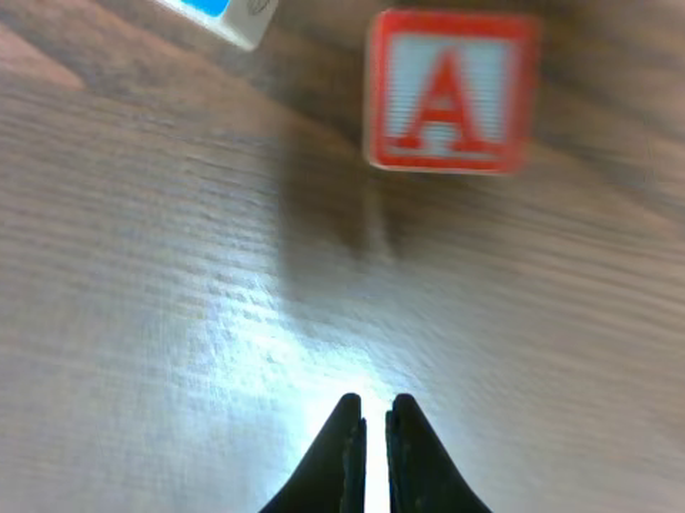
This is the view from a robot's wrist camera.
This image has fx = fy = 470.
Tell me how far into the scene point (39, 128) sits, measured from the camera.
approx. 12.2 centimetres
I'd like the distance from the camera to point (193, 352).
approx. 13.5 centimetres
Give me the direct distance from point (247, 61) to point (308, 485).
approx. 9.7 centimetres
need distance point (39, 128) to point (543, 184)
approx. 13.1 centimetres
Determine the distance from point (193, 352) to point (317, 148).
approx. 6.8 centimetres
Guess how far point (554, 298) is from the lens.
approx. 12.7 centimetres
